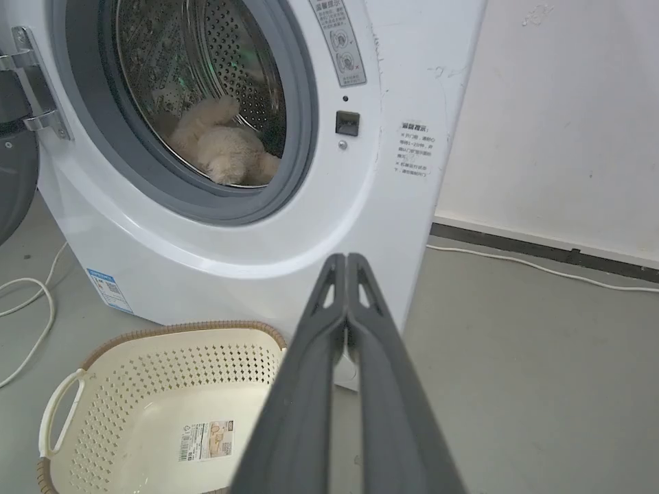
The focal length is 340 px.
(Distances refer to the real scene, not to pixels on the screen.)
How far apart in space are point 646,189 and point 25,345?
1.40m

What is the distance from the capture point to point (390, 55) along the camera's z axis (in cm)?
28.5

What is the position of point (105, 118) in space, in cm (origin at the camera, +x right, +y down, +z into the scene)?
(-31.5, -18.1, 48.5)

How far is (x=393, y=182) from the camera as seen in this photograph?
0.35 metres

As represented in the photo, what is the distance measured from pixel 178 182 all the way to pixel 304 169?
0.810 feet

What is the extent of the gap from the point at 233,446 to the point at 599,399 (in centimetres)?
69.6

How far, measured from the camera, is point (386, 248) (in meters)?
0.40

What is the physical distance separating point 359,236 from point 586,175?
66.7 cm

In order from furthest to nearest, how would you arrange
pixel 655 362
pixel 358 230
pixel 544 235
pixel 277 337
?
pixel 544 235 → pixel 655 362 → pixel 277 337 → pixel 358 230

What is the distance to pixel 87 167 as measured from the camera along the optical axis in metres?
0.53

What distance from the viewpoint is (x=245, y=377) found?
2.059 feet

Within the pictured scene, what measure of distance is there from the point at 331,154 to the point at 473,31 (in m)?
0.17

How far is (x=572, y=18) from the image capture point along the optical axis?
61.8 cm

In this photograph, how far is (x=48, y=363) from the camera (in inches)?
26.32

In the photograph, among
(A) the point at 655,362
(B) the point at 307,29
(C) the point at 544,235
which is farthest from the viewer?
(C) the point at 544,235

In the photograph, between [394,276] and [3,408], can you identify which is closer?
[394,276]

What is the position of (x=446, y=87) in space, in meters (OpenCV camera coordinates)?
(0.096, -0.132, 0.284)

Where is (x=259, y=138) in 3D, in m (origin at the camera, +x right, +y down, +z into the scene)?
(-0.137, -0.210, 0.668)

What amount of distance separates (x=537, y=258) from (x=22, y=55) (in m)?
1.07

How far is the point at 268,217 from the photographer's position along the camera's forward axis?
46.1 centimetres

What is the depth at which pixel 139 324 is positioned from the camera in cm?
74.1

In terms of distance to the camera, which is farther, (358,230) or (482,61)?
(482,61)

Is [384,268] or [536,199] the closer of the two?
[384,268]
